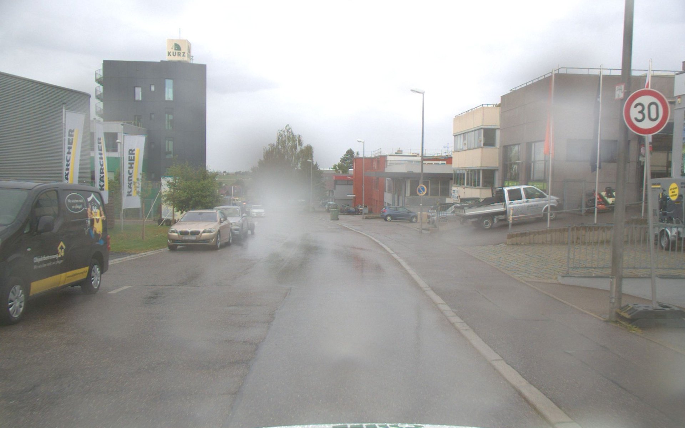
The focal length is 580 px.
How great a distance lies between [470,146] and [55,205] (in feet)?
151

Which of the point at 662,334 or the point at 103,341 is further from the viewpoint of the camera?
the point at 662,334

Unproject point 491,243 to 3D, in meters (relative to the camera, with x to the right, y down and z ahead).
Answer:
(5.82, 1.27, 23.35)

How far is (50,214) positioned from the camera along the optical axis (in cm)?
877

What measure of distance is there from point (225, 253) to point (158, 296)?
9.60 metres

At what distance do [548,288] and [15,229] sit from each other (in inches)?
345

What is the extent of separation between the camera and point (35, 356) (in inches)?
227

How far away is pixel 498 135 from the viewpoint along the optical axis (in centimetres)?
4826

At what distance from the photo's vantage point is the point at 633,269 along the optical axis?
1413 cm

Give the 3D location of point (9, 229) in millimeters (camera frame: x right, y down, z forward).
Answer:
(-4404, 230, 7492)

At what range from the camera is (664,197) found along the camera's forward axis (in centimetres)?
2013

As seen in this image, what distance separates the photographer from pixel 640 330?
7317 millimetres

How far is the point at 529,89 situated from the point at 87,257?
33.1 meters

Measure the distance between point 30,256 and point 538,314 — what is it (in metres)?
7.15

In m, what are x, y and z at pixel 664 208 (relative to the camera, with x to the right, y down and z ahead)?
(11.12, -0.06, 20.27)

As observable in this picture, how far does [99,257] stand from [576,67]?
8.50 m

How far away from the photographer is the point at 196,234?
2102cm

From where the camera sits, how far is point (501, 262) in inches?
619

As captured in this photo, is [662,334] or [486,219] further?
[486,219]

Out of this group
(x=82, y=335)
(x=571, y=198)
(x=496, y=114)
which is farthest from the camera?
(x=496, y=114)

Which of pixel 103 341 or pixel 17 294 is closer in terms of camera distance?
pixel 103 341

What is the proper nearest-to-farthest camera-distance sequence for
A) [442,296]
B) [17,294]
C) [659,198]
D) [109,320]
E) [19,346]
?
[19,346], [17,294], [109,320], [442,296], [659,198]

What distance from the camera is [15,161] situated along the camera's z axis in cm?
2954
